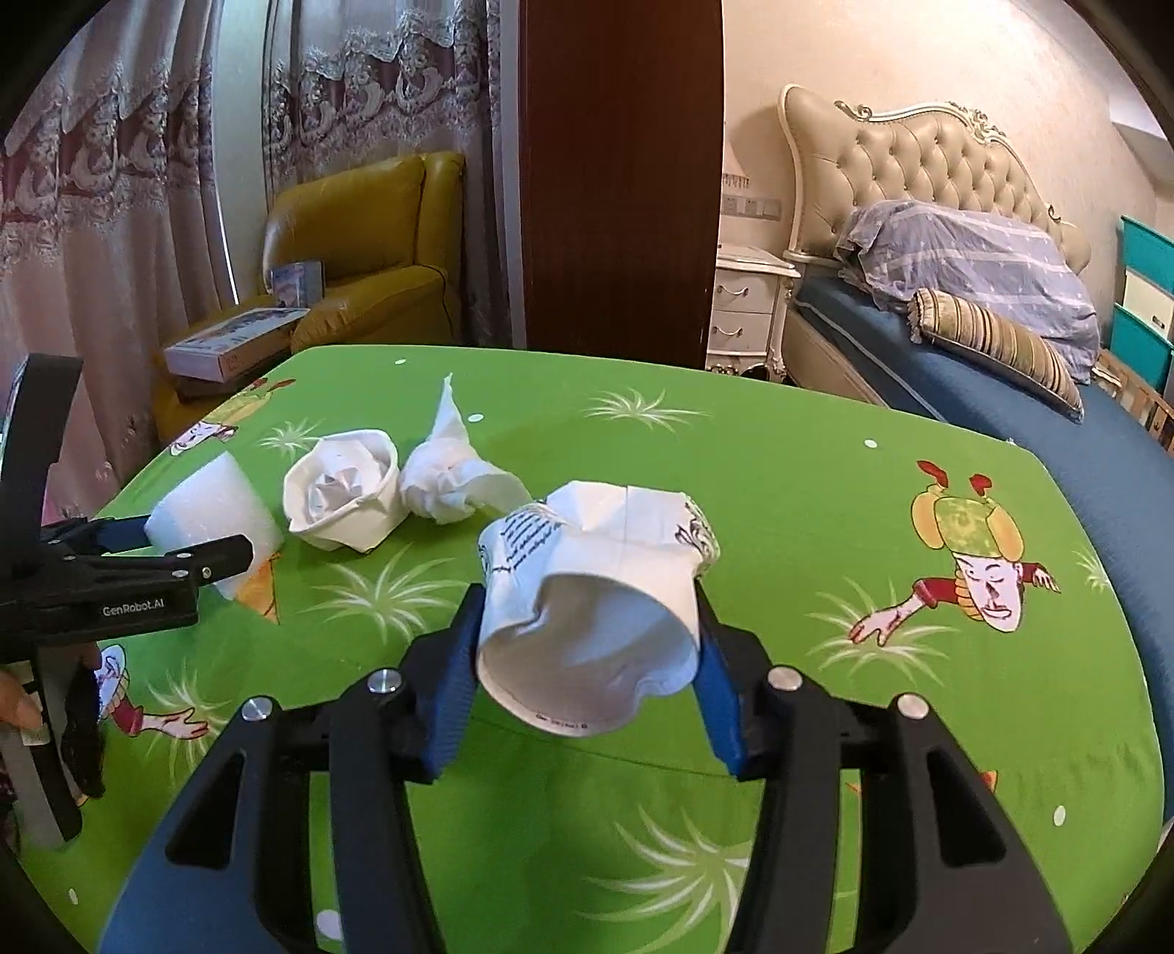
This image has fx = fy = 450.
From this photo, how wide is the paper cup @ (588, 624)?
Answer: approximately 0.046 m
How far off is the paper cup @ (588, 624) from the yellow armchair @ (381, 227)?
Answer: approximately 1.511 m
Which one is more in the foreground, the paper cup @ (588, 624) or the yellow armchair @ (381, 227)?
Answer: the paper cup
